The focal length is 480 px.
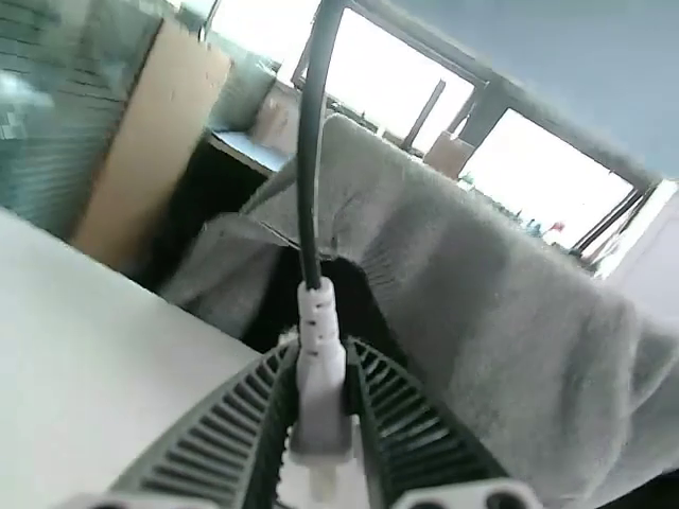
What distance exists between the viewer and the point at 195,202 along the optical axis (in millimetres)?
1629

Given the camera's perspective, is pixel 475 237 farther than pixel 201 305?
No

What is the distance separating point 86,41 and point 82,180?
0.31 m

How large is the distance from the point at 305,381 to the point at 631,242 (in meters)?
2.52

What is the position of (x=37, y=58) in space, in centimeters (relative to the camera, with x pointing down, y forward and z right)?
(-31.8, 77.0, -48.6)

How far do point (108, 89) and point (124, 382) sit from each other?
790 millimetres

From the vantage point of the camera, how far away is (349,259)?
435 millimetres

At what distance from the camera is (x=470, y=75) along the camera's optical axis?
208.4 centimetres

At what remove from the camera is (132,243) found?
138.1 cm

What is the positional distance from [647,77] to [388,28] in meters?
1.06

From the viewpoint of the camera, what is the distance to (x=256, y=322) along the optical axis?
1.851ft

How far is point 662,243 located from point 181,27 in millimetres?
2225

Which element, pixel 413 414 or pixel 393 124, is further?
pixel 393 124

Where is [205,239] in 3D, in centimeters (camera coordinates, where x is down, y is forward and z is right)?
(-1.7, 47.7, -13.4)

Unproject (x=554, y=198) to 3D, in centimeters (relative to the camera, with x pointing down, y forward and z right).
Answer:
(-26.7, 223.5, 99.6)

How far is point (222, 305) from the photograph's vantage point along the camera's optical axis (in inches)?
20.75

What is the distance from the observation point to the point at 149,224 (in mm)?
1411

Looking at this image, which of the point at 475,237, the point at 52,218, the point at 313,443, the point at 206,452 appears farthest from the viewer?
the point at 52,218

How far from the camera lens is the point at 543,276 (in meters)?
0.40

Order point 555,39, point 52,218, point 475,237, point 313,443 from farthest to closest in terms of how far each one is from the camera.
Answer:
point 555,39
point 52,218
point 475,237
point 313,443

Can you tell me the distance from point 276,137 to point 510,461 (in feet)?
6.13

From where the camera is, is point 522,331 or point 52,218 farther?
point 52,218

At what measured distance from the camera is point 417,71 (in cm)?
213.1
